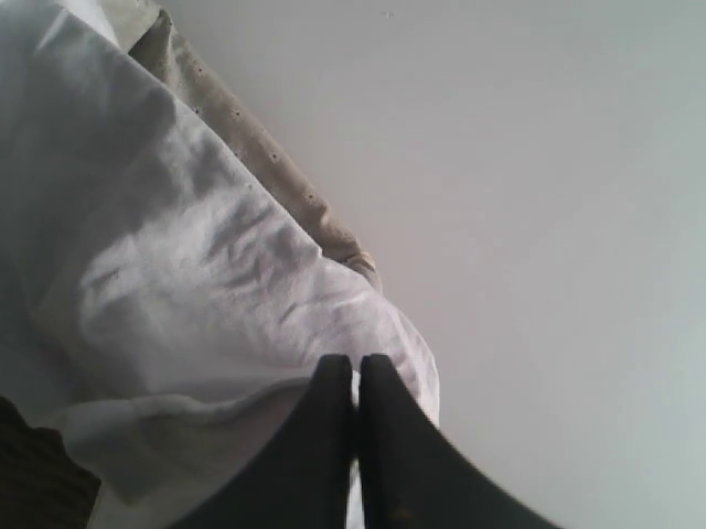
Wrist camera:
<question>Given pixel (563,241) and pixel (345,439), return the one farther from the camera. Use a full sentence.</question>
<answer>As for pixel (563,241) and pixel (345,439), the farther away is pixel (563,241).</answer>
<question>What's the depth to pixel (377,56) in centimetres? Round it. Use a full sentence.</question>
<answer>The distance from the camera to pixel (377,56) comes out to 46cm.</answer>
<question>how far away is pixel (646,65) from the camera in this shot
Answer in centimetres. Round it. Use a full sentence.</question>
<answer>From where the picture was taken, pixel (646,65) is about 48cm away.</answer>
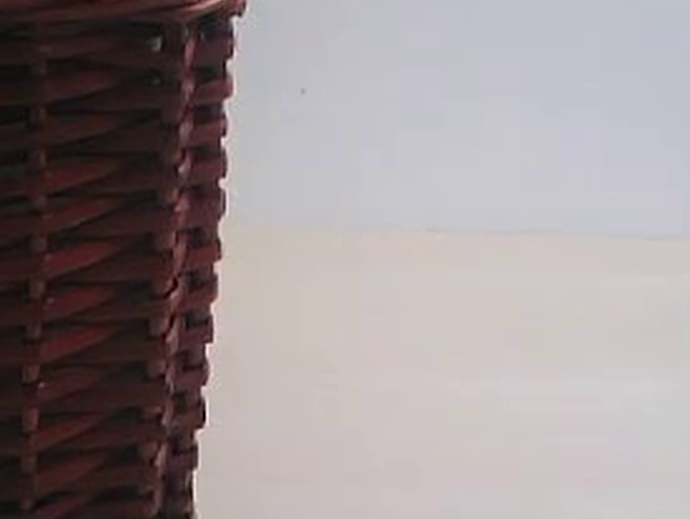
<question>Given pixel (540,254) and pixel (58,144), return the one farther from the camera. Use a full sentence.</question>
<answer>As for pixel (540,254) and pixel (58,144), the farther away is pixel (540,254).</answer>
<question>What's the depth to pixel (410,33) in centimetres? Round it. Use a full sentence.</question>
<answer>The distance from the camera to pixel (410,33) comes out to 66cm.</answer>
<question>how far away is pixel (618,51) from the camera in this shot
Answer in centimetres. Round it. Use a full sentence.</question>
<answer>From where the picture was taken, pixel (618,51) is about 67cm away.</answer>
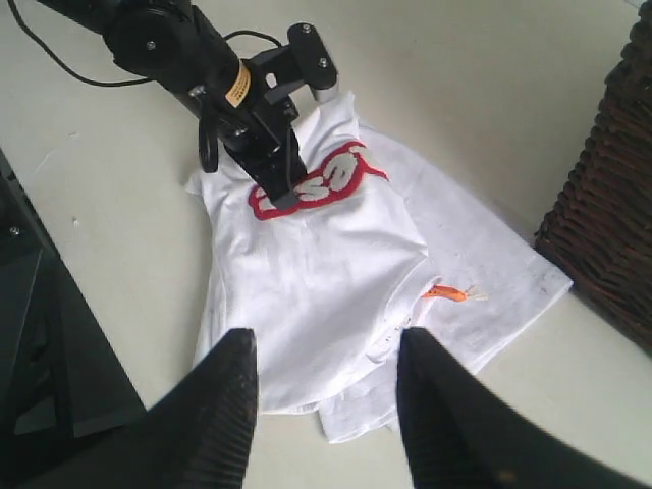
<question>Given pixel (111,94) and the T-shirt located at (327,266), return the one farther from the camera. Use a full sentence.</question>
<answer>As for pixel (111,94) and the T-shirt located at (327,266), the farther away is pixel (111,94).</answer>
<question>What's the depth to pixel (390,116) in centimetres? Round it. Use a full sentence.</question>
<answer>The distance from the camera to pixel (390,116) comes out to 55cm.</answer>
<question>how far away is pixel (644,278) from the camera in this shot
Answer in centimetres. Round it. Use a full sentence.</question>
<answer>From where the picture was taken, pixel (644,278) is about 36cm away.</answer>
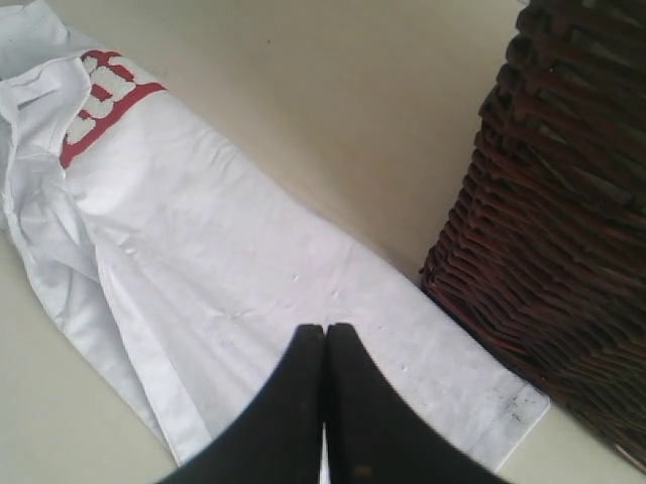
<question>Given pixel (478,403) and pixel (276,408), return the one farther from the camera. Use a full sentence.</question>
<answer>As for pixel (478,403) and pixel (276,408), the farther away is pixel (478,403).</answer>
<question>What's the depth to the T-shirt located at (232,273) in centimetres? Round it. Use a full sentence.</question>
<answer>The distance from the camera to the T-shirt located at (232,273) comes out to 39cm.</answer>
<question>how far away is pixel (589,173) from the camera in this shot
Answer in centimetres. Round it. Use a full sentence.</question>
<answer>From where the picture was taken, pixel (589,173) is about 19cm away.</answer>
